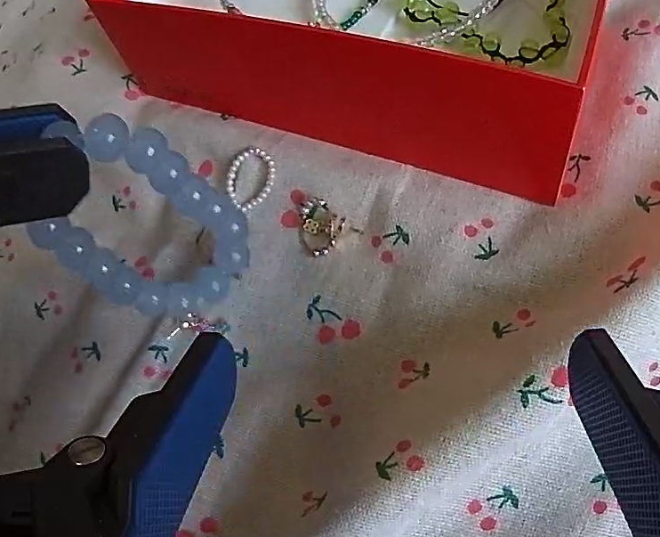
At what distance from the camera does point 513,169 appear?
=> 0.155 m
Do you think point 602,133 or point 517,401 is closer to the camera?
=> point 517,401
What's the range from the camera to point 324,139?
=> 0.190 m
need distance point 355,207 to point 324,139
=> 0.029 m
How far away does point 390,2 sit from the point where this was shot?
=> 0.167 m
Kindly provide the distance between point 88,336 and point 513,169.
=> 0.156 m
For this image, determine the depth of point 355,207.
=> 0.180 m
